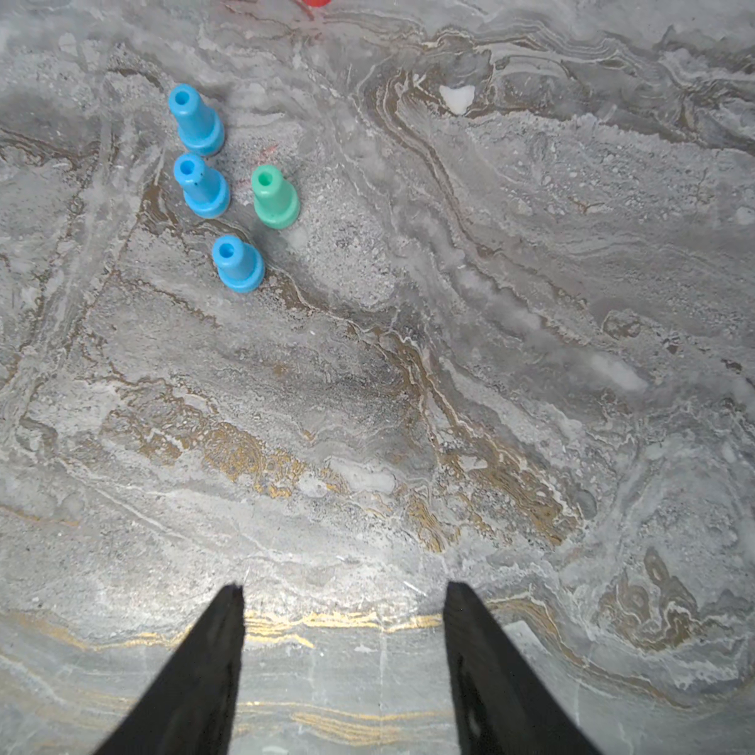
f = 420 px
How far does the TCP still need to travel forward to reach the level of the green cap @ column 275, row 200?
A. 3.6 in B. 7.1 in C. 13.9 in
B
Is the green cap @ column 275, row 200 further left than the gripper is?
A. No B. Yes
B
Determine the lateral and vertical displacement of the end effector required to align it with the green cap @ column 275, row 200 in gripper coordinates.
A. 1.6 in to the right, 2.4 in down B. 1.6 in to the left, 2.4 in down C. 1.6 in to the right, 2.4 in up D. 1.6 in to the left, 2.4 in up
D
